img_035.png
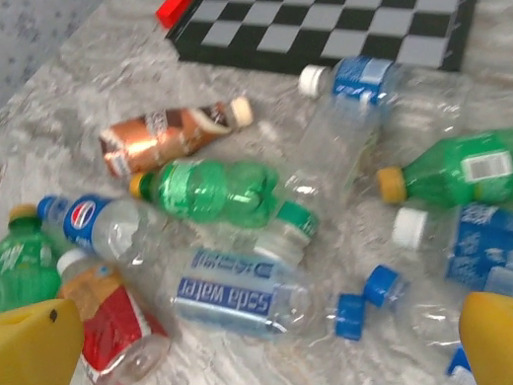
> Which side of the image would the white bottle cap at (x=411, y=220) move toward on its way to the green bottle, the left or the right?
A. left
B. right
A
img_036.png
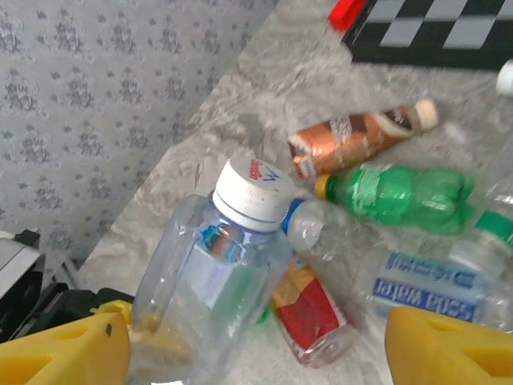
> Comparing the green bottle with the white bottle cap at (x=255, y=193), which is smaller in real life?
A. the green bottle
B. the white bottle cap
B
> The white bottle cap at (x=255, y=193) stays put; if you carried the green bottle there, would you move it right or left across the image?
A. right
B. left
B
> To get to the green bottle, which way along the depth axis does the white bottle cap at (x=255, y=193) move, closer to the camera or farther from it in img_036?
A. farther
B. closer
A
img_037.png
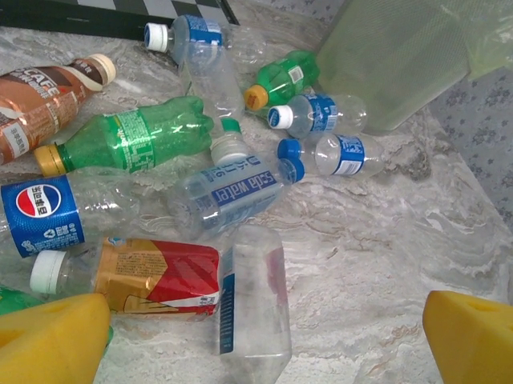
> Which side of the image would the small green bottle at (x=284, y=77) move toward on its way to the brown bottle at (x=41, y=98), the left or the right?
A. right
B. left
B
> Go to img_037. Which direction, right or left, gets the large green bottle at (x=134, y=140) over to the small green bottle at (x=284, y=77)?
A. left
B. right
B
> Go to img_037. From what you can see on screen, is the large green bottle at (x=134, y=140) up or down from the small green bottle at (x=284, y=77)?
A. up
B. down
B
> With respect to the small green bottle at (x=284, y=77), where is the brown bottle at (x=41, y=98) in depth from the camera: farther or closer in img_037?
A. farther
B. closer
B
